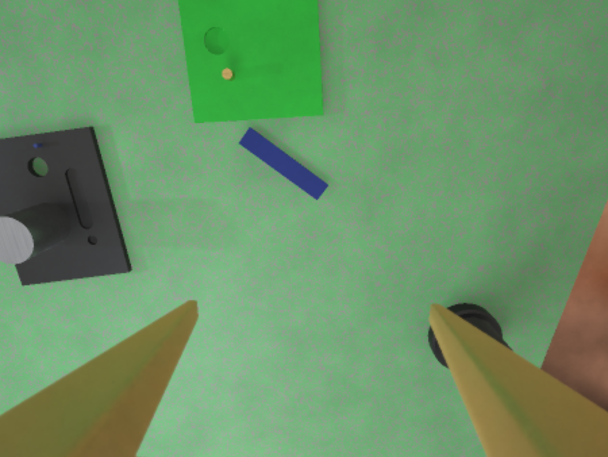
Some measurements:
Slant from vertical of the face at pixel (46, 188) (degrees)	90 degrees
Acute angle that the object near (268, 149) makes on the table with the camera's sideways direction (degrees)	36 degrees
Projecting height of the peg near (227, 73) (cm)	1.8 centimeters
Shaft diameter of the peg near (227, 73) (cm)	1.1 centimeters
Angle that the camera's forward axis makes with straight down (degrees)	16 degrees
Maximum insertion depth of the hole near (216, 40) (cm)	0.5 centimeters
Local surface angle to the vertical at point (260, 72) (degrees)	90 degrees
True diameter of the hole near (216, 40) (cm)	2.7 centimeters
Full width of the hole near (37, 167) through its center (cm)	2.3 centimeters
